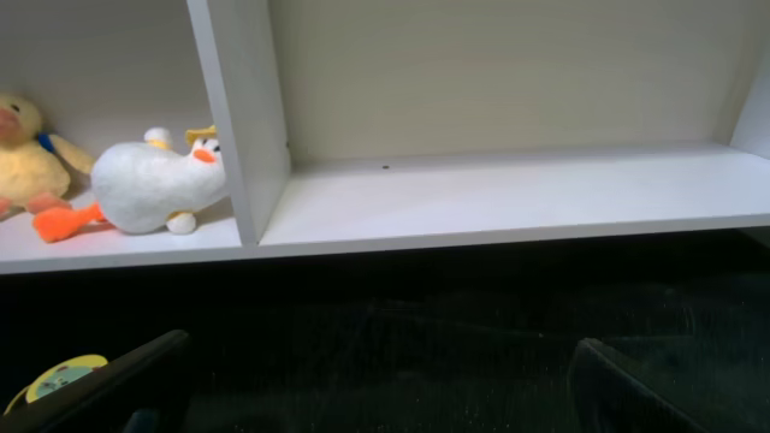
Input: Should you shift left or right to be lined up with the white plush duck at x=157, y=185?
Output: left
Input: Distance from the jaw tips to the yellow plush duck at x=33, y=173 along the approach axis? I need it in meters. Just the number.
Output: 0.275
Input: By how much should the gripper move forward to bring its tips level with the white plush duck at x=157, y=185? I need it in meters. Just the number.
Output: 0.214
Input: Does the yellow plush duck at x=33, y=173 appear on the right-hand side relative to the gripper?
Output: No.
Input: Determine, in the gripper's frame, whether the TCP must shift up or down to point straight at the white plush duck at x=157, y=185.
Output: down
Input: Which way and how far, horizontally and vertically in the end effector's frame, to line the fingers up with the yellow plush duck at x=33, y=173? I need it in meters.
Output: 0.344 to the left / 0.066 down
